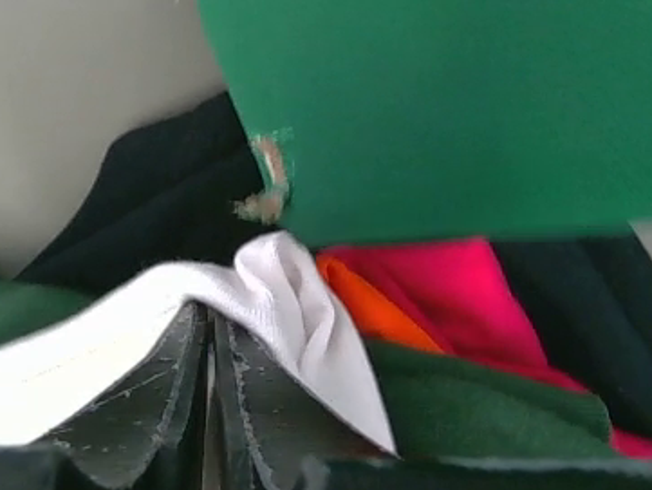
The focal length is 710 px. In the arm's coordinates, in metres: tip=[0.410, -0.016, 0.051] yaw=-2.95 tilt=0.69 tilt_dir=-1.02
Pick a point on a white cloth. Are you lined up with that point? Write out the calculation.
White cloth: pixel (15, 393)
Spot straight below the gripper: (252, 267)
Error right in the image ≈ -0.045 m
Error up in the image ≈ -0.022 m
Image right, in the arm's axes = (cos(yaw), sin(yaw)) = (cos(-2.95), sin(-2.95)) = (-0.982, -0.190)
Image up, in the arm's axes = (-sin(yaw), cos(yaw)) = (0.190, -0.982)
Move = error right × image right + error up × image up = -0.045 × (-0.982, -0.190) + (-0.022) × (0.190, -0.982) = (0.040, 0.030) m
Target = tip + move = (0.410, -0.016) + (0.040, 0.030) = (0.450, 0.014) m
Distance to move = √(0.040² + 0.030²) = 0.050 m
Lined up (within 0.02 m)? 0.050 ≥ 0.02, so no
